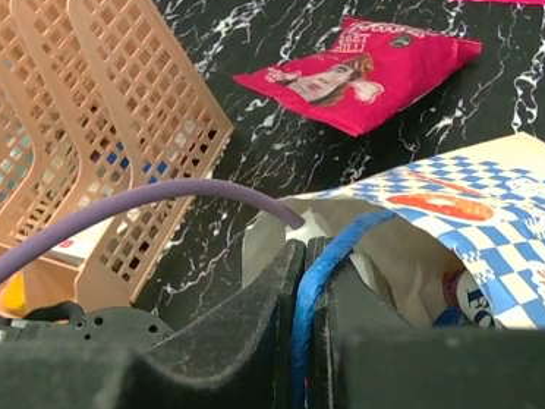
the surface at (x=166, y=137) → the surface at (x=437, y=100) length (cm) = 31
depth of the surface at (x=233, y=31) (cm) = 88
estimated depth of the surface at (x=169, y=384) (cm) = 4
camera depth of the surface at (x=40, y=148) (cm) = 71
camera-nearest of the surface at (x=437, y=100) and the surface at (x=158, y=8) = surface at (x=437, y=100)
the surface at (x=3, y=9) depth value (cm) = 64
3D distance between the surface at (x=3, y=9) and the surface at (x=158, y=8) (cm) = 38
